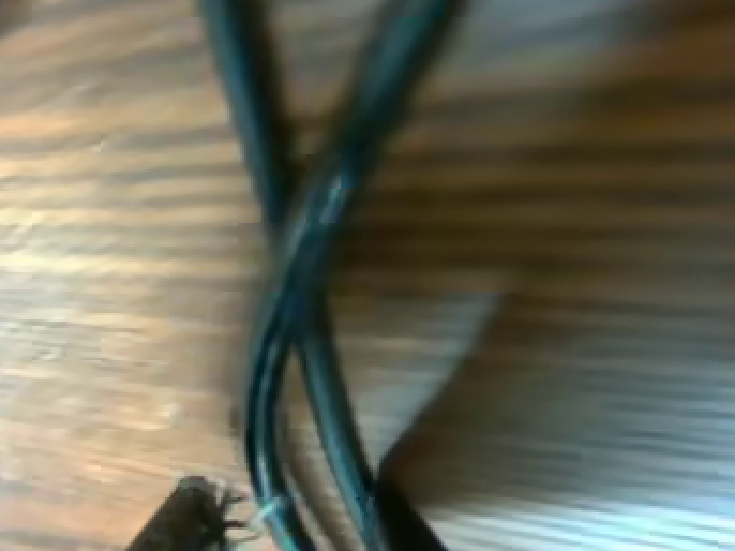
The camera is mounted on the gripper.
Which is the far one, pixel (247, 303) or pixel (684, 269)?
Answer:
pixel (247, 303)
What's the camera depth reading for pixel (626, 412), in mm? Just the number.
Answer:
76
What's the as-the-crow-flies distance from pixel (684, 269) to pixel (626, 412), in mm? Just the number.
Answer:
19
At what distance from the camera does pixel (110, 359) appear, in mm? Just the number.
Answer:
103
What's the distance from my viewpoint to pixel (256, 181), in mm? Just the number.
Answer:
74
